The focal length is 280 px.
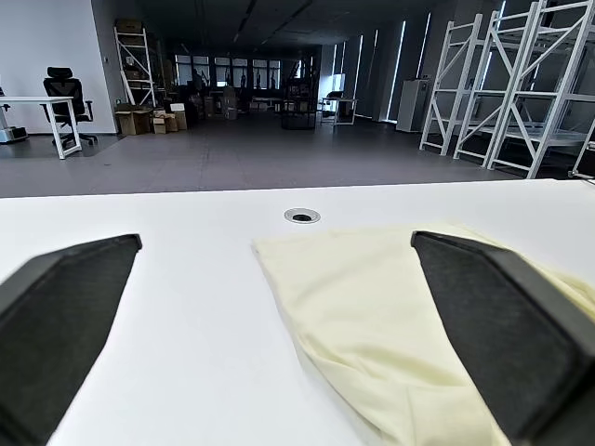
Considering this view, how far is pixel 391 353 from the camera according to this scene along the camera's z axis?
24.8 cm

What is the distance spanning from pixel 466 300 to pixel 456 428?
18.0 centimetres

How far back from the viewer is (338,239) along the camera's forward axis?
0.435 metres

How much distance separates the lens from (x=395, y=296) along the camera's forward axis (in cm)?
32.0

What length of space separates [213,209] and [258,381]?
350mm

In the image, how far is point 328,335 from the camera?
0.263 meters

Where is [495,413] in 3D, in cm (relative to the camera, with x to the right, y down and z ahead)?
(4.3, 3.8, 6.0)

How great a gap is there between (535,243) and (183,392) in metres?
0.524

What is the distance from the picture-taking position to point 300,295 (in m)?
0.315

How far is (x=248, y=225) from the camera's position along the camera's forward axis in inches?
18.30

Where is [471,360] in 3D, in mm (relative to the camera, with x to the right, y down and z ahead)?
(42, 30, 68)

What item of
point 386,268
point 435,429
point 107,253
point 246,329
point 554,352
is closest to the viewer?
point 554,352

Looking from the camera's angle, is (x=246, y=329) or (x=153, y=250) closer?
(x=246, y=329)

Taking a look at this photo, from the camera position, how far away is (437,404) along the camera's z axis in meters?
0.206

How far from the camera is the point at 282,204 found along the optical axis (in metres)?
0.546

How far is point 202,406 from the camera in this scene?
201mm

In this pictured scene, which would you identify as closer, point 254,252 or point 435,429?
point 435,429

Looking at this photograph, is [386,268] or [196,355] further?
[386,268]

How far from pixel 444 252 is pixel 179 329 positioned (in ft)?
0.832

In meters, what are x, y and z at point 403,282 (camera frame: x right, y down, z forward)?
(0.131, 0.058, 0.345)

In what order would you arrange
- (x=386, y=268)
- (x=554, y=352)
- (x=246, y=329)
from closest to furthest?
(x=554, y=352) < (x=246, y=329) < (x=386, y=268)

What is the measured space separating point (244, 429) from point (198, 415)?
3.5 centimetres

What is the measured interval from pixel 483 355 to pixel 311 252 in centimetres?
33.5
